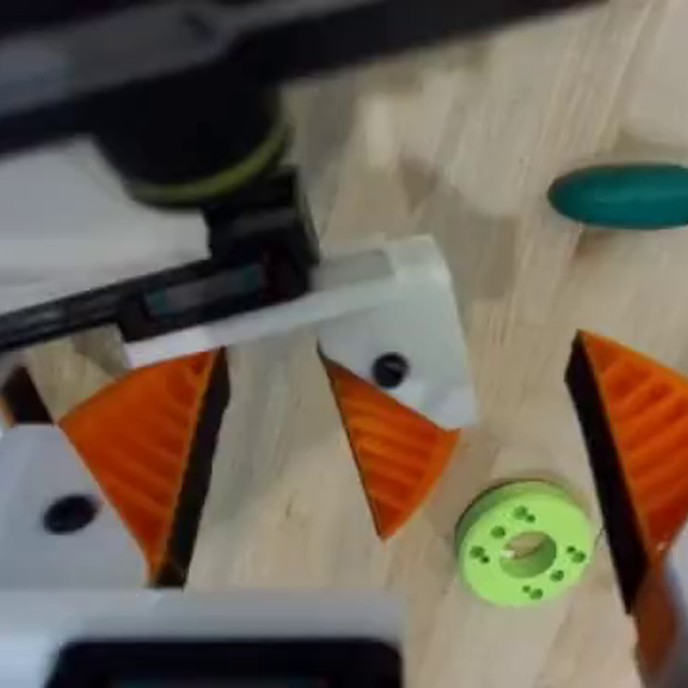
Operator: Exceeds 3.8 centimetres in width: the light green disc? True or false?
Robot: True.
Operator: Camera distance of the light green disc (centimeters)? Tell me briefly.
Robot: Close to 46.5 centimetres.
